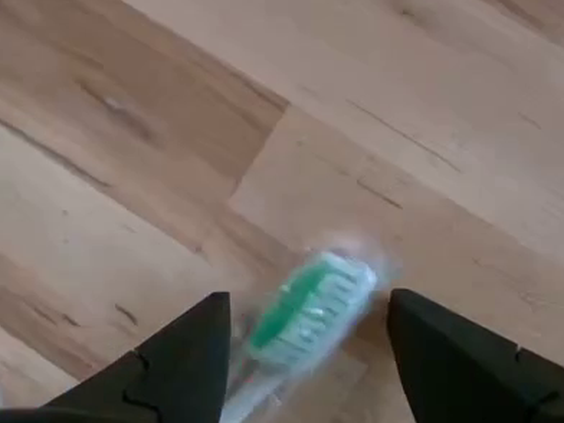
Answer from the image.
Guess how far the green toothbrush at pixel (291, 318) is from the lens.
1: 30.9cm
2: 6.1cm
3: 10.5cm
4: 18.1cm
3: 10.5cm
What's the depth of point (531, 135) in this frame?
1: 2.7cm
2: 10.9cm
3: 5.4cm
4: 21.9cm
2: 10.9cm
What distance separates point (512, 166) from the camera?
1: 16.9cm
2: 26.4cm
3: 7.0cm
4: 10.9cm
4: 10.9cm
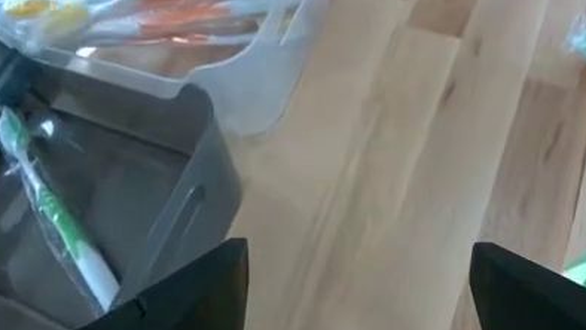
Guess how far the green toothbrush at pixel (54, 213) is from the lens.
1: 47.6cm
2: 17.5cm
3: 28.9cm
3: 28.9cm
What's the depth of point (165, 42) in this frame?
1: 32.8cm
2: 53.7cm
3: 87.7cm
1: 32.8cm
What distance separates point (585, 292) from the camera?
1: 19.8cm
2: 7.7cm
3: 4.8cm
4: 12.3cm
2: 7.7cm
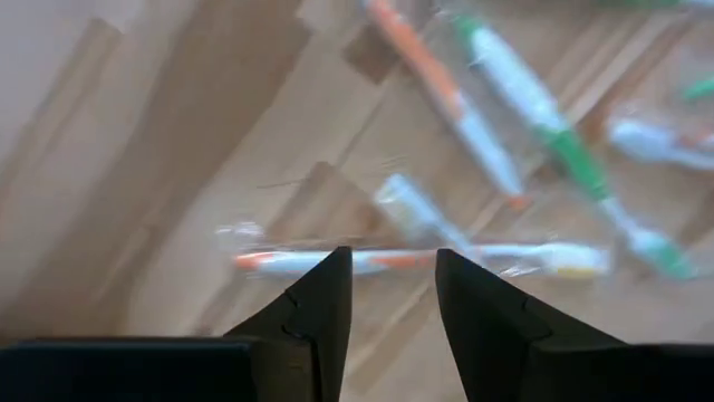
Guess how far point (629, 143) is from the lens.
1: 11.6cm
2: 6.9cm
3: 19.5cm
3: 19.5cm
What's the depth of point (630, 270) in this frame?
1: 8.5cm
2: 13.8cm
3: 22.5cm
3: 22.5cm
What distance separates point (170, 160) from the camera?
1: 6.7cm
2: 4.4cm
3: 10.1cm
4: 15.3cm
4: 15.3cm
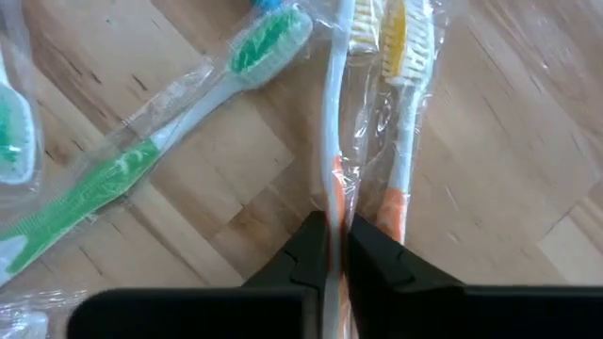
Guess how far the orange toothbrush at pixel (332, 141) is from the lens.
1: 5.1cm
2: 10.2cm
2: 10.2cm
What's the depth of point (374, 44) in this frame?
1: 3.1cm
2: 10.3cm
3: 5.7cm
2: 10.3cm
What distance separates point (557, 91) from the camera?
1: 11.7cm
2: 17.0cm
1: 11.7cm
